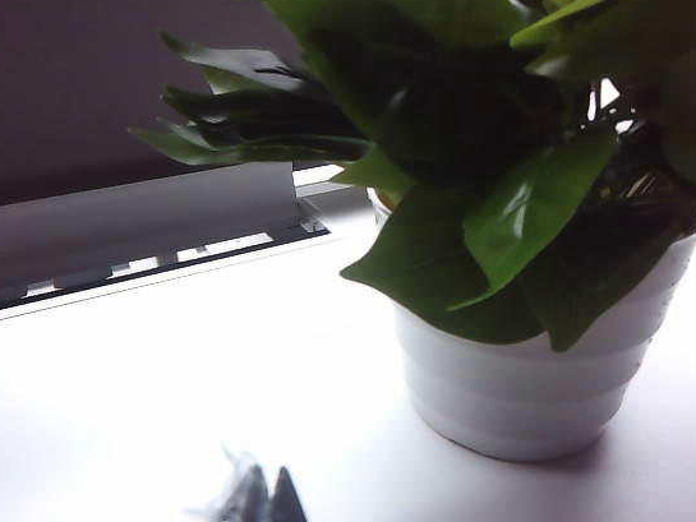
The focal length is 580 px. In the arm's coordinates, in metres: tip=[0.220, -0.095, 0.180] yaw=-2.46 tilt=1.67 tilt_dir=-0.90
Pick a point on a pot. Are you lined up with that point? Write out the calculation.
Pot: at (529, 384)
Spot straight below the gripper: below the image
Offset right in the image ≈ 0.096 m
Offset up in the image ≈ 0.158 m
Image right, in the arm's axes = (cos(yaw), sin(yaw)) = (cos(-2.46), sin(-2.46)) = (-0.777, -0.630)
Image up, in the arm's axes = (-sin(yaw), cos(yaw)) = (0.630, -0.777)
Move = offset right × image right + offset up × image up = 0.096 × (-0.777, -0.630) + 0.158 × (0.630, -0.777) = (0.025, -0.183) m
Goal = tip + move = (0.220, -0.095) + (0.025, -0.183) = (0.245, -0.278) m
Distance to move = √(0.025² + (-0.183)²) = 0.185 m
Lined up (within 0.02 m)? 0.185 ≥ 0.02, so no
